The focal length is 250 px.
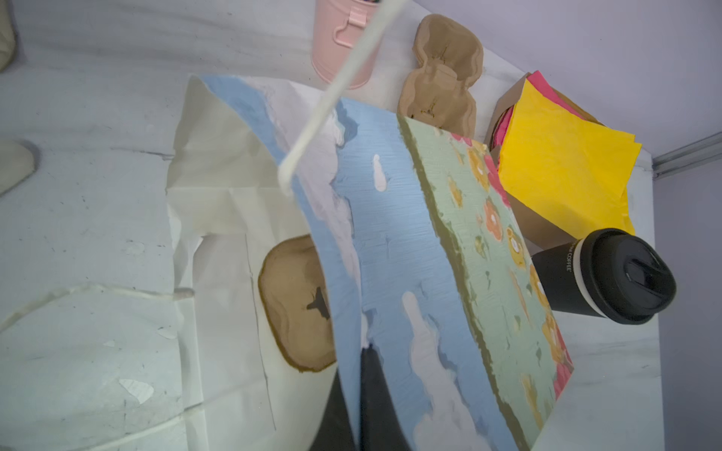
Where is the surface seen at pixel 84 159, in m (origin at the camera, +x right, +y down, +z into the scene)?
(-0.280, -0.056, 0.260)

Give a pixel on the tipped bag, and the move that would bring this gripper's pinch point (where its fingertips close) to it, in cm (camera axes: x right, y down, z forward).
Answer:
(390,234), offset (1.7, -4.3, 3.0)

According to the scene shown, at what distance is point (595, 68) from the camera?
1.496ft

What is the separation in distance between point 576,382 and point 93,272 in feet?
1.859

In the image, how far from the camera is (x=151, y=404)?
0.222 m

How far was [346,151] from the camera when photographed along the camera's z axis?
0.128 m

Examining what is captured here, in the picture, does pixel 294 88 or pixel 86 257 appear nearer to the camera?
pixel 294 88

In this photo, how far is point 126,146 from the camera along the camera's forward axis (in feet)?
0.895

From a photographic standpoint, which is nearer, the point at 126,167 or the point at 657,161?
the point at 126,167

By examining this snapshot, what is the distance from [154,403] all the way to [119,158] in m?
0.229

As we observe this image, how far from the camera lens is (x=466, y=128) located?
335 mm

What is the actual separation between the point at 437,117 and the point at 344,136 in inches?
11.35

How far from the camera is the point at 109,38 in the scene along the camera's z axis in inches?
11.79

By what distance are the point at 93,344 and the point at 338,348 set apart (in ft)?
0.926

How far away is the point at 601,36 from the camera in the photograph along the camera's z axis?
0.417 metres

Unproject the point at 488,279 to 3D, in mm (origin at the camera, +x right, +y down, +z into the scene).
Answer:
(87, 38, 168)

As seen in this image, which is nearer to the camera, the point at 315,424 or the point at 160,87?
the point at 315,424

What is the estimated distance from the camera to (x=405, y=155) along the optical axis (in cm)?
15.8
